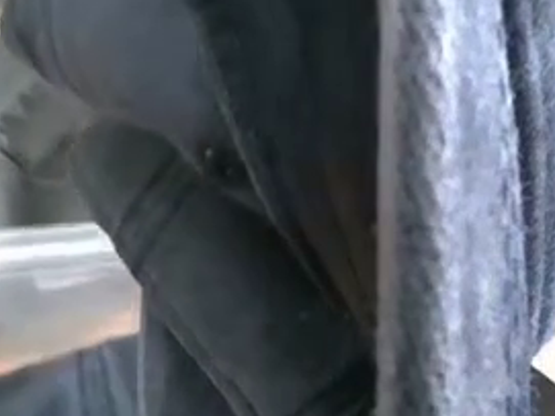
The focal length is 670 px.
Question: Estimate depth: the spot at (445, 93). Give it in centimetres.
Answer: 6.4

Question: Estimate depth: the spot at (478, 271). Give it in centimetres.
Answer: 6.3

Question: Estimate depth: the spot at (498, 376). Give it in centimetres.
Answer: 6.3

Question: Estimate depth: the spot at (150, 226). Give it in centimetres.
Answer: 12.8

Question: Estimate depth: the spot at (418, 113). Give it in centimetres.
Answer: 6.4

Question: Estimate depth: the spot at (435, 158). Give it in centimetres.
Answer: 6.3

